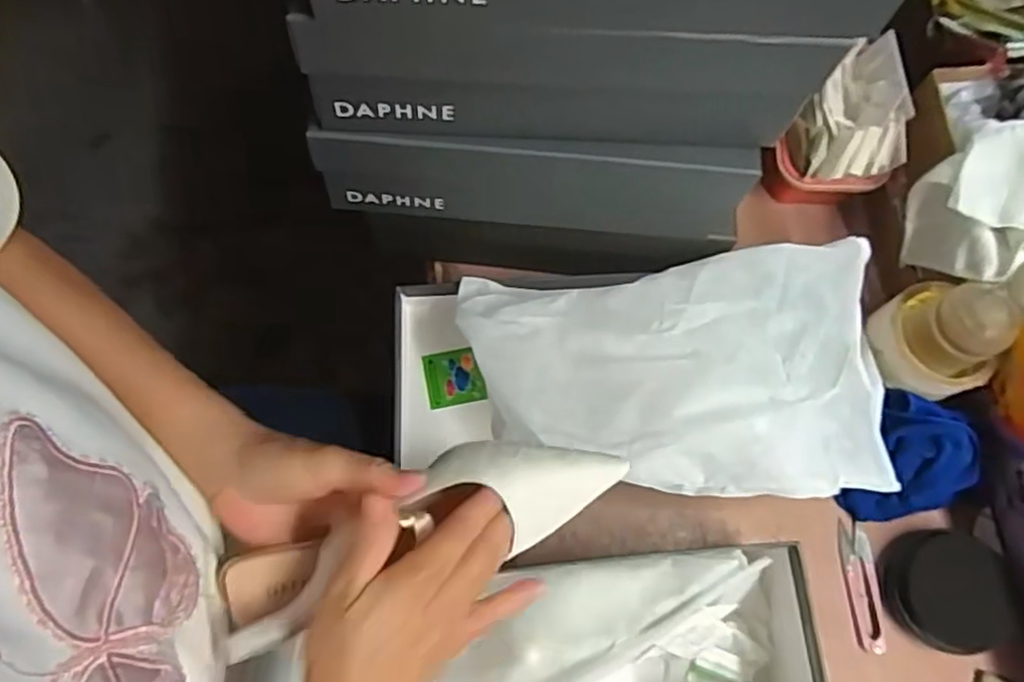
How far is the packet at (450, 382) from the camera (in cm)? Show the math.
Opposite edges: (425, 387), (483, 377)
Actual size ≈ 5.1 cm
Size in the image = √((483 − 425)² + (387 − 377)²) = 59 px
Focal length ≈ 690 px
Distance from the camera = focal length × actual size ÷ size in the image = 690 × 5.1 ÷ 59 = 59.6 cm
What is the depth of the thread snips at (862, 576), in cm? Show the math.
Opposite edges: (850, 519), (873, 654)
Actual size ≈ 11.2 cm
Size in the image = √((873 − 850)² + (654 − 519)²) = 137 px
Distance from the camera = focal length × actual size ÷ size in the image = 690 × 11.2 ÷ 137 = 56.4 cm
